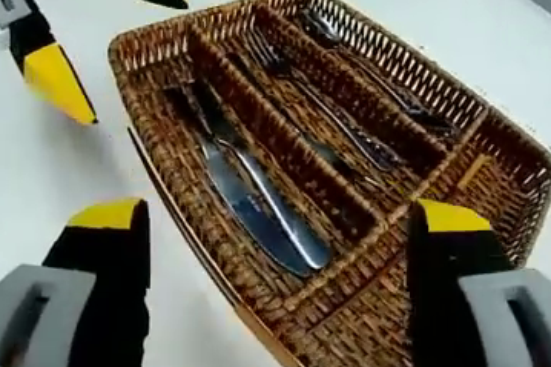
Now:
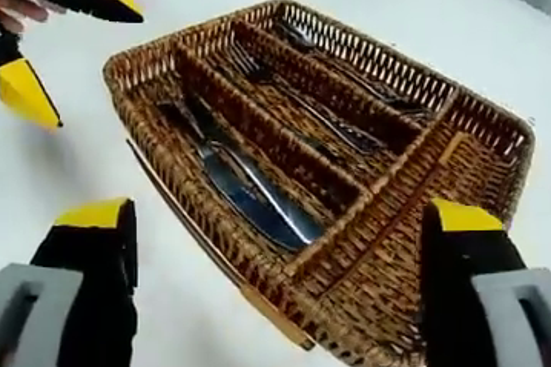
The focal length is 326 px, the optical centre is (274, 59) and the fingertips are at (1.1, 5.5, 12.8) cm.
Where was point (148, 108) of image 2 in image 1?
[154, 93]
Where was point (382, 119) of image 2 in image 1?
[406, 135]
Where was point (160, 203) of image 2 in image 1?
[157, 204]
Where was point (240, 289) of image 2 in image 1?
[234, 308]
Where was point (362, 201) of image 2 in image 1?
[377, 233]
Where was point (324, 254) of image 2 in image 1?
[328, 282]
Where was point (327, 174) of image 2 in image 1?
[342, 196]
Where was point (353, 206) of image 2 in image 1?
[367, 237]
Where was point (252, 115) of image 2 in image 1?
[266, 117]
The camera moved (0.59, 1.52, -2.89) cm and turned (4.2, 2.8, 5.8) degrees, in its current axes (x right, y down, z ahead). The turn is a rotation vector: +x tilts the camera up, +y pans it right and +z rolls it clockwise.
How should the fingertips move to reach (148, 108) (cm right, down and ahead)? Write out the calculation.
In image 1: (154, 93)
Lens distortion: small
With the camera's turn undone = (154, 93) rotated by (-4.2, -2.8, -5.8) degrees = (139, 131)
Disparity in y = 131 - 108 = 23 px
Pixels from centre = 131 - 59 = 72 px
Depth = (focal length × move down - pixels from centre × move ahead) / disparity = (326 × 1.52 - 72 × (-2.89)) / 23 = (495.52 - (-208.08)) / 23 = 703.6 / 23 = 30.6 cm
Right of the camera ≈ -12.6 cm
Down from the camera ≈ 4.9 cm
Offset = (right, down, depth) - fingertips = (-12.6, 4.9, 30.6) - (1.1, 5.5, 12.8) = (-13.7, -0.6, 17.8) cm
If I closed now, would that point be between the fingertips? no
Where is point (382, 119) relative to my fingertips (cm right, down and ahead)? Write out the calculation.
In image 1: (406, 135)
Lens distortion: large, but it mostly cancels out here
With the camera's turn undone = (406, 135) rotated by (-4.2, -2.8, -5.8) degrees = (398, 146)
Disparity in y = 146 - 119 = 27 px
Pixels from centre = 146 - 59 = 87 px
Depth = (focal length × move down - pixels from centre × move ahead) / disparity = (326 × 1.52 - 87 × (-2.89)) / 27 = (495.52 - (-251.43)) / 27 = 746.95 / 27 = 27.7 cm
Right of the camera ≈ 9.7 cm
Down from the camera ≈ 5.3 cm
Offset = (right, down, depth) - fingertips = (9.7, 5.3, 27.7) - (1.1, 5.5, 12.8) = (8.6, -0.2, 14.9) cm
If I closed now, would that point be between the fingertips? no
